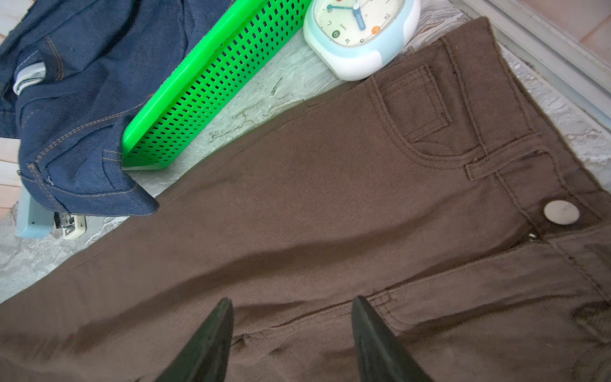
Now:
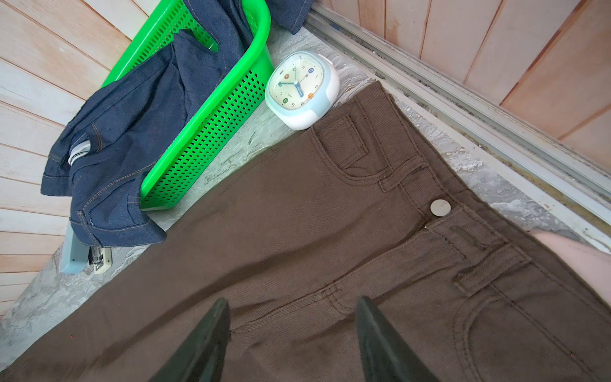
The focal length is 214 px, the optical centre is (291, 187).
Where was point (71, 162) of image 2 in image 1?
[17, 92]
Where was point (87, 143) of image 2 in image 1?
[40, 67]
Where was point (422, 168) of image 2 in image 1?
[539, 154]
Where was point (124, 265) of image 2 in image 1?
[102, 232]
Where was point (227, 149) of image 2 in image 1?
[240, 98]
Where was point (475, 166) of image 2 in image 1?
[610, 159]
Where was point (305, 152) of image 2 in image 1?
[359, 113]
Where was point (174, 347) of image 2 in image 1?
[169, 344]
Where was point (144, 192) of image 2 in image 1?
[128, 146]
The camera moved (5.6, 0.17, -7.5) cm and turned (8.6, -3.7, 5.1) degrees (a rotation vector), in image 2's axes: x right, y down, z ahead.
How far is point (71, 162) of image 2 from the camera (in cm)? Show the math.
In image 1: (17, 92)
Lens distortion: small
With the camera's turn undone = (17, 92) rotated by (-8.6, 3.7, -5.1) degrees = (56, 154)
Disparity in x = 56 - 71 = -15 px
Pixels from centre = 56 - 291 = -235 px
Depth = (focal length * move right - pixels from centre * move ahead) / disparity = (214 * 5.6 - (-235) * (-7.5)) / (-15) = (1198.4 - 1762.5) / (-15) = -564.1 / (-15) = 37.6 cm
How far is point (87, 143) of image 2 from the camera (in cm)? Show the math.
In image 1: (40, 67)
Lens distortion: small, but non-square pixels can throw off triangulation
Estimated depth: about 37.5 cm
